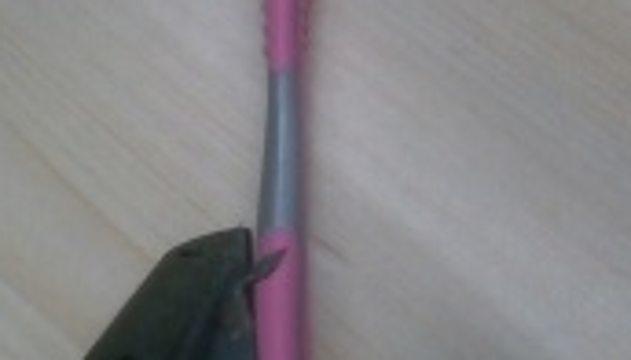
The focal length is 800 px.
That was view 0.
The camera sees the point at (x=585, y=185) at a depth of 15 cm.
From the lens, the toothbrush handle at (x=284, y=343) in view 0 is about 14 cm away.
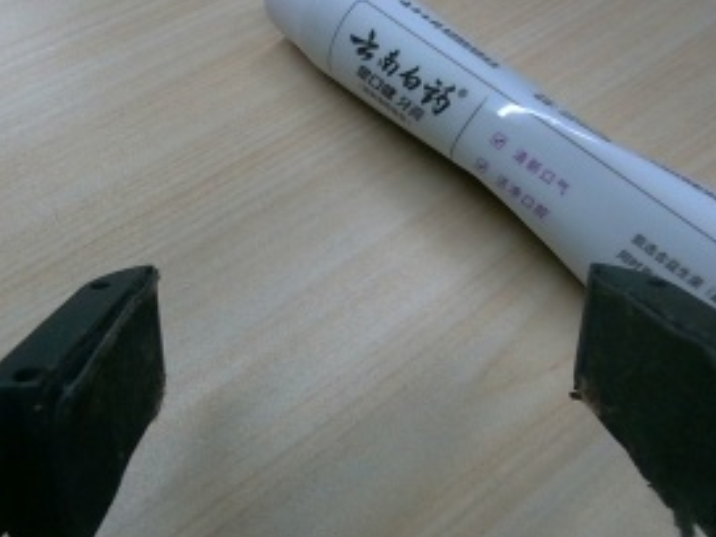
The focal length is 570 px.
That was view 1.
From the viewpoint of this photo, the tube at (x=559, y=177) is 13 cm away.
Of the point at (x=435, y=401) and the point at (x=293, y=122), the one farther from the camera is the point at (x=293, y=122).
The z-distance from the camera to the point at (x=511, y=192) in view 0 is 15 cm.
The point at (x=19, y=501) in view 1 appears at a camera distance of 6 cm.
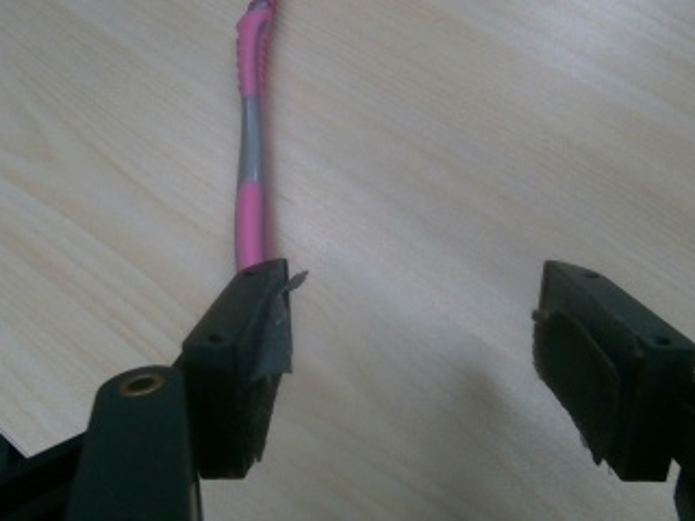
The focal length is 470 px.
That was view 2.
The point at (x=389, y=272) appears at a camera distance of 14 cm.
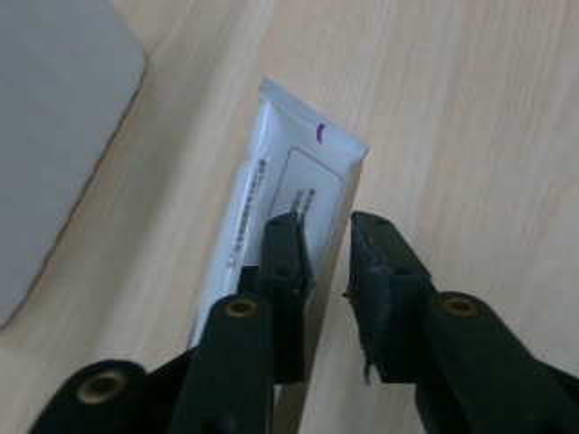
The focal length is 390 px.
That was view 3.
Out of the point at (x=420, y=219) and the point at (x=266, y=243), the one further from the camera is the point at (x=420, y=219).
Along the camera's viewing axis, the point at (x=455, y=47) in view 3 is 15 cm out.
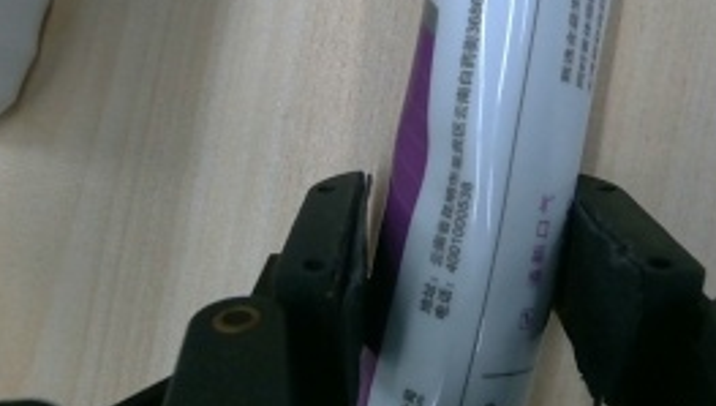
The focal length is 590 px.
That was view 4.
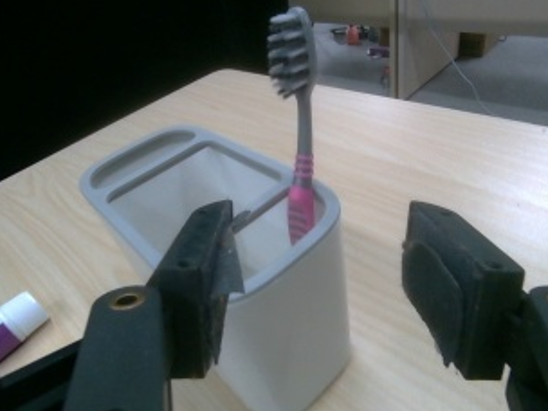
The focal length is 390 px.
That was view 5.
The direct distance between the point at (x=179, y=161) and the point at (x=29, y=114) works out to 68 cm.
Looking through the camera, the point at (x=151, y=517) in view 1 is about 11 cm away.
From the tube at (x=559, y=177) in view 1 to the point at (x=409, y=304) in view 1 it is 4 cm.
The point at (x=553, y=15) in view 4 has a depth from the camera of 8 cm.
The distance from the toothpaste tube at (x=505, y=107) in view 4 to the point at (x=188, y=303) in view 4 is 8 cm.
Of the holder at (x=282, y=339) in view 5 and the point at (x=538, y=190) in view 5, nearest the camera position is the holder at (x=282, y=339) in view 5.
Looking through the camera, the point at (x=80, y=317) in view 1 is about 8 cm away.
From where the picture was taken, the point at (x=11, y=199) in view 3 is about 13 cm away.
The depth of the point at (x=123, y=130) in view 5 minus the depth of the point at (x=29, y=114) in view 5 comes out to -22 cm.
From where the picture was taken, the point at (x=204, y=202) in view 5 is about 25 cm away.
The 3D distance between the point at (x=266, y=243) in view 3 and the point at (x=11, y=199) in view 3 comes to 10 cm.
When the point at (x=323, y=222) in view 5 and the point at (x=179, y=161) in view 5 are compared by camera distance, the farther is the point at (x=179, y=161) in view 5.
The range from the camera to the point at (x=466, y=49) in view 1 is 14 cm.
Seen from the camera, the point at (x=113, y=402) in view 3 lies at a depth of 6 cm.
